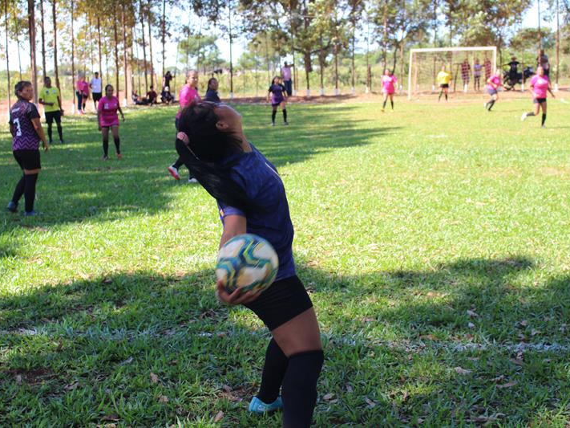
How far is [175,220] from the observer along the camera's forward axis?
26.3 ft

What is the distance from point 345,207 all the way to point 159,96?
4348 cm

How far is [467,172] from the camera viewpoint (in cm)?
1124

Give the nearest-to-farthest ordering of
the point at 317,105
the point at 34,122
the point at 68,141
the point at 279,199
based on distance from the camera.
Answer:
the point at 279,199, the point at 34,122, the point at 68,141, the point at 317,105

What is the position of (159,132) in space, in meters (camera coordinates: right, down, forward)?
(-4.46, -2.89, 21.62)

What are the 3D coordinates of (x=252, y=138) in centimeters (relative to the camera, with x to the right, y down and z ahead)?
(-101, -237, 1903)

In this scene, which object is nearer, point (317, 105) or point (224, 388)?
point (224, 388)

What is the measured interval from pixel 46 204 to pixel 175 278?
14.3ft

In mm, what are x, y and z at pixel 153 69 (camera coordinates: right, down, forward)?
(-9563, -10498, 44128)

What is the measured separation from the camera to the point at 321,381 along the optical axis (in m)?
3.76

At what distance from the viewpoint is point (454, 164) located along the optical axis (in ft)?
40.1

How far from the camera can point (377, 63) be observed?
72.9 meters

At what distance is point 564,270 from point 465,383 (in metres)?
2.55

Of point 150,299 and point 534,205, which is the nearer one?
point 150,299

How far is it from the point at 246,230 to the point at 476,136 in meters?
16.1

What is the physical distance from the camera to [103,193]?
10093mm

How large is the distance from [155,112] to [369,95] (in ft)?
53.5

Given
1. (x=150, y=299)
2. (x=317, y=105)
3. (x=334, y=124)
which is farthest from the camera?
(x=317, y=105)

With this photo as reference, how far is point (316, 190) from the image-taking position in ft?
32.4

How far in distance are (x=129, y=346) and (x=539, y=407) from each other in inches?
106

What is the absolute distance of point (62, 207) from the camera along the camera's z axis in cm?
895

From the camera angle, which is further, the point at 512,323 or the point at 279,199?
the point at 512,323

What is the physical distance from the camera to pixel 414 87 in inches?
1820
